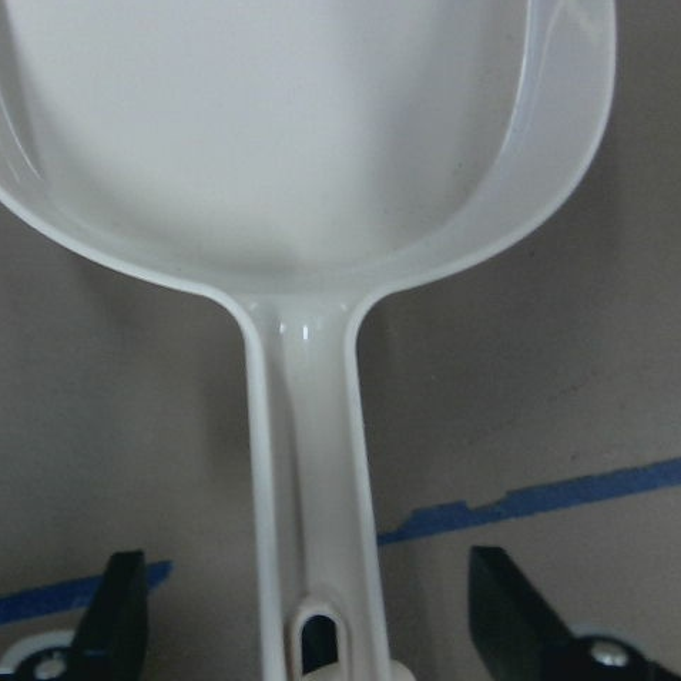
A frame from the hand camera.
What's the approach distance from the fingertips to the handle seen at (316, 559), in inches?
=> 0.2
